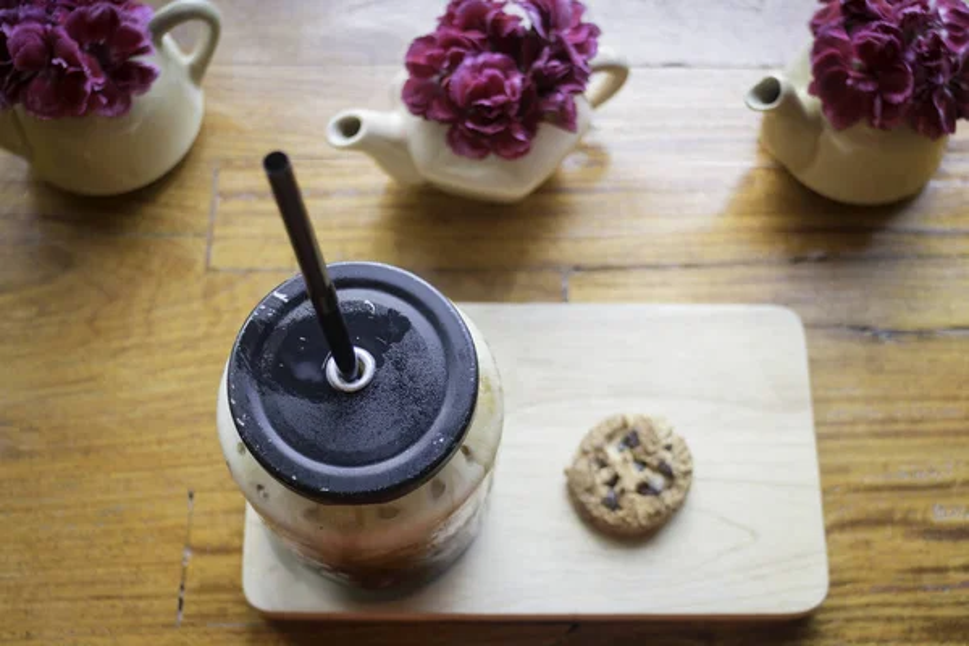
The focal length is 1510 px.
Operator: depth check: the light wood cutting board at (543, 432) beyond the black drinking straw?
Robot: Yes.
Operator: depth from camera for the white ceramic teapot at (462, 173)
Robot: Approx. 24.4 in.
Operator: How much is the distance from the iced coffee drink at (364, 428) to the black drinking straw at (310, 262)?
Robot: Approx. 2.8 in.
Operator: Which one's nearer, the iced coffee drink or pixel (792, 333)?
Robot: The iced coffee drink.
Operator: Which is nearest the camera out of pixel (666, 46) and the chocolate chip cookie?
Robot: The chocolate chip cookie.
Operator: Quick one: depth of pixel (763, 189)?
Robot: Approx. 26.4 in.
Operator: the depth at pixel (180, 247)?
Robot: Approx. 25.9 in.
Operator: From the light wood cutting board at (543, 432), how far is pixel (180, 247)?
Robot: Approx. 7.1 in.
